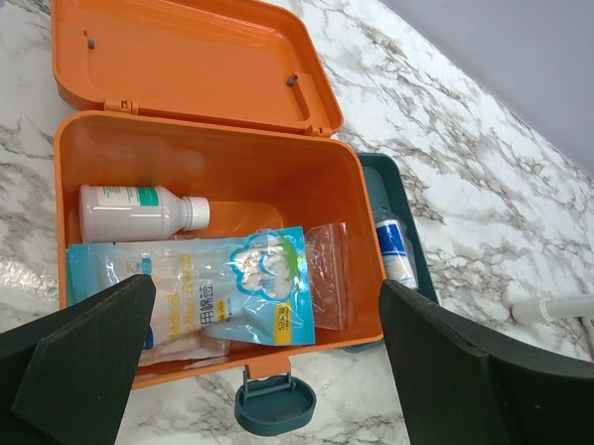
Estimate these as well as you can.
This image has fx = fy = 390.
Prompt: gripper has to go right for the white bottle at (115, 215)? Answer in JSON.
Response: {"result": false}

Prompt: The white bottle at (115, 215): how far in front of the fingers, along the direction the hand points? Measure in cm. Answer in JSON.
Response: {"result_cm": 12.0}

